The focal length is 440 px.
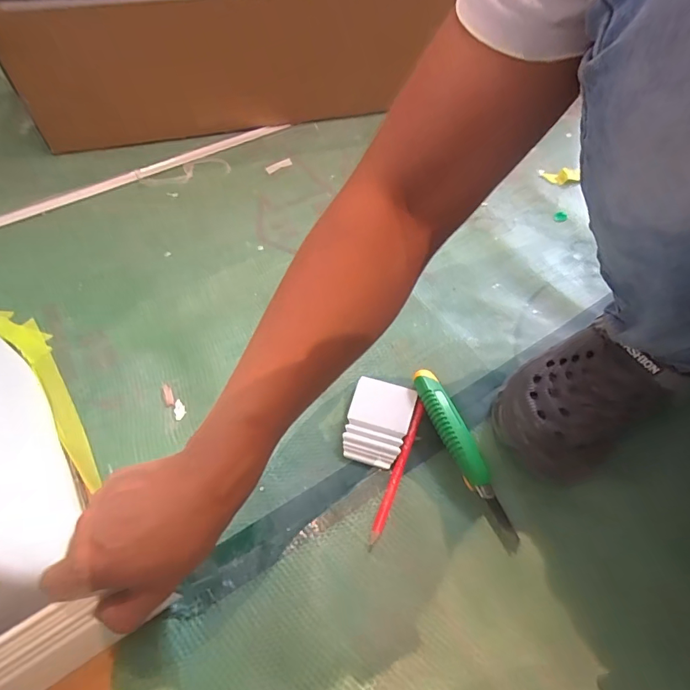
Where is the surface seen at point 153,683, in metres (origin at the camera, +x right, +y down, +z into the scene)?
(-0.152, 0.268, 0.347)

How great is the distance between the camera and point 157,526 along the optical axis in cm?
28.0

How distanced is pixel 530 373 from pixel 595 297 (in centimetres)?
22.7

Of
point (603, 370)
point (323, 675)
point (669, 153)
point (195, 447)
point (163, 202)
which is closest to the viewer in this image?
point (669, 153)

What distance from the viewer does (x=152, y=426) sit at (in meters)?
0.480

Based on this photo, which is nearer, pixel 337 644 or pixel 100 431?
pixel 337 644

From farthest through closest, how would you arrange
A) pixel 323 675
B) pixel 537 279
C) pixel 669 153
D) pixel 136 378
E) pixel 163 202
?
pixel 163 202 → pixel 537 279 → pixel 136 378 → pixel 323 675 → pixel 669 153

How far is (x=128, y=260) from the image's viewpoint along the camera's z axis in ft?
2.090

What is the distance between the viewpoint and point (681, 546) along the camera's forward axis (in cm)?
42.5

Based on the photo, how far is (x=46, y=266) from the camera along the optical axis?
2.051 feet

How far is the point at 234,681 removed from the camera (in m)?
0.359

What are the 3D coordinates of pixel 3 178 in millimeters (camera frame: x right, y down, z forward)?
(-601, -292, 770)

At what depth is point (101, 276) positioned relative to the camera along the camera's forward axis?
618 millimetres

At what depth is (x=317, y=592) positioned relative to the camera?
0.401m

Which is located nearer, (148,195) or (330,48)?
(148,195)

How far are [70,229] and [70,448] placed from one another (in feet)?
1.204

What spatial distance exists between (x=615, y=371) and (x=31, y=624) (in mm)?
534

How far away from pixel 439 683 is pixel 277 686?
0.441 feet

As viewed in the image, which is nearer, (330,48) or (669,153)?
(669,153)

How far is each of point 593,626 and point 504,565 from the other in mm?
85

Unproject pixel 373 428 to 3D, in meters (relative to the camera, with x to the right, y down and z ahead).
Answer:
(0.032, 0.093, 0.489)

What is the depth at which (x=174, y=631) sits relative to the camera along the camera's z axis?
0.369 metres
